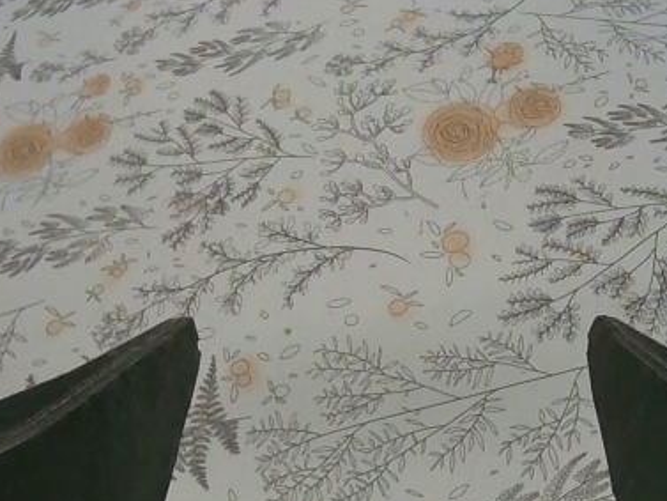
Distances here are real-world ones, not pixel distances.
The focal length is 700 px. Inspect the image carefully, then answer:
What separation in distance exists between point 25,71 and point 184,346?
391 millimetres

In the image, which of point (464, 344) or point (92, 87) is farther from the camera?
point (92, 87)

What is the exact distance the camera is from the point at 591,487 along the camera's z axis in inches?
10.45

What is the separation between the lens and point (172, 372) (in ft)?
0.45

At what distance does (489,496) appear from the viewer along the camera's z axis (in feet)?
0.90

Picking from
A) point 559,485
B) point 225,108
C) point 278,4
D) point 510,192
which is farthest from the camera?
point 278,4

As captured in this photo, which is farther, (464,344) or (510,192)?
(510,192)

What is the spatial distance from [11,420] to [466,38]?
35.1 centimetres

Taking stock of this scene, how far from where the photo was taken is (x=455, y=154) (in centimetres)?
35.5

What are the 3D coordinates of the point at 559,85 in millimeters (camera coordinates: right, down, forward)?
(120, -87, 359)

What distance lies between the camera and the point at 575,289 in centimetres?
30.5

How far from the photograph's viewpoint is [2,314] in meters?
0.38

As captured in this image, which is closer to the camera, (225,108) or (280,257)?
(280,257)

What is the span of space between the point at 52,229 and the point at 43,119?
8.5cm

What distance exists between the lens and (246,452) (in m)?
0.31

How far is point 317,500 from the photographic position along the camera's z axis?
291mm

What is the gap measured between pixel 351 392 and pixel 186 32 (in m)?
0.26

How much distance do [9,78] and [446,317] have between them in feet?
1.10

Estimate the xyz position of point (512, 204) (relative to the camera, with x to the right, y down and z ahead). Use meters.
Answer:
(0.087, -0.022, 0.333)

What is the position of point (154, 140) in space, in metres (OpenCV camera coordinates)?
(-0.102, -0.063, 0.411)

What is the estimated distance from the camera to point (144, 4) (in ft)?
1.55

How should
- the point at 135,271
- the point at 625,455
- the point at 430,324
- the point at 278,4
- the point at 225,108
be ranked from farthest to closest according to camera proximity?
the point at 278,4, the point at 225,108, the point at 135,271, the point at 430,324, the point at 625,455

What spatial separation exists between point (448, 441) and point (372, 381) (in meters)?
0.04
